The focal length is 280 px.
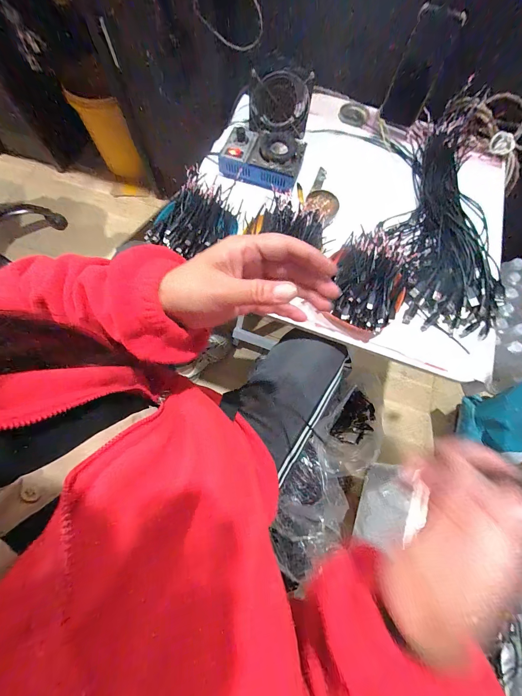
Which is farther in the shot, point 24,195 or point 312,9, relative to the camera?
point 24,195

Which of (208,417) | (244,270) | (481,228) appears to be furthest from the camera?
(481,228)

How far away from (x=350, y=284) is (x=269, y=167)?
281mm

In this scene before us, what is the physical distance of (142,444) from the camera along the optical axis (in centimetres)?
23.4

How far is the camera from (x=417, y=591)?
0.533 feet

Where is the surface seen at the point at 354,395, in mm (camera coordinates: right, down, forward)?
(279, 141, 843)

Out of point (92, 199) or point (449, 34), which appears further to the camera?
point (92, 199)

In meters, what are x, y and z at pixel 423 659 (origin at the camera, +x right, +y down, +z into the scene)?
(0.092, 0.176, 0.160)

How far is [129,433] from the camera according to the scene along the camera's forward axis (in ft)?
0.758

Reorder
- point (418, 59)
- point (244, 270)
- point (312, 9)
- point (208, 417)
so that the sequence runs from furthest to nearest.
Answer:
point (418, 59) → point (312, 9) → point (208, 417) → point (244, 270)

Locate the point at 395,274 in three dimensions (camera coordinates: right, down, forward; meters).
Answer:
(0.216, -0.118, 0.456)

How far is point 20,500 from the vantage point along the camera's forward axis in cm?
17.0

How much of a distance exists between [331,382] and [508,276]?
78.0 cm

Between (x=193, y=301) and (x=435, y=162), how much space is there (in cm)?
65.3

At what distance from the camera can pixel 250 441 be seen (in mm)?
441

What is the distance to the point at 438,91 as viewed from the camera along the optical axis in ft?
1.880

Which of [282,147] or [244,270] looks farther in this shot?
[282,147]

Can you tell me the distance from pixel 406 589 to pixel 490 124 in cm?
83.1

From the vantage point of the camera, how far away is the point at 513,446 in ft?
2.117

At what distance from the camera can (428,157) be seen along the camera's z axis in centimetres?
59.9

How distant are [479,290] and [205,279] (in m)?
0.467

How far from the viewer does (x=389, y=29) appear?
1.752 feet

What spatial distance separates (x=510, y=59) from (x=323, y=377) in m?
0.685
